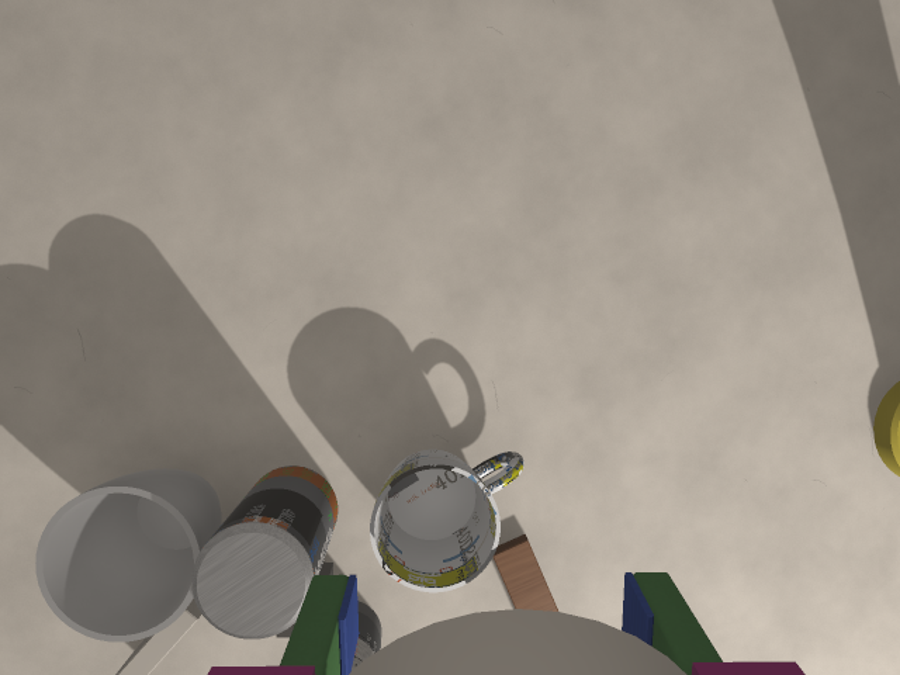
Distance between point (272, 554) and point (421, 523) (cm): 14.5
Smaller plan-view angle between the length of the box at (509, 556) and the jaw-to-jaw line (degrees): 67
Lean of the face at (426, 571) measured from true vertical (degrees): 5
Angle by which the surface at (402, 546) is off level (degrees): 83
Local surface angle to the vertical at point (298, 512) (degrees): 0
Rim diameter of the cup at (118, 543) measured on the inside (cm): 8.6
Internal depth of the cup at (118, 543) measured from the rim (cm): 8.8
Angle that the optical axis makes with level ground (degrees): 85
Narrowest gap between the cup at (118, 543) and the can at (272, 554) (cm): 0.4
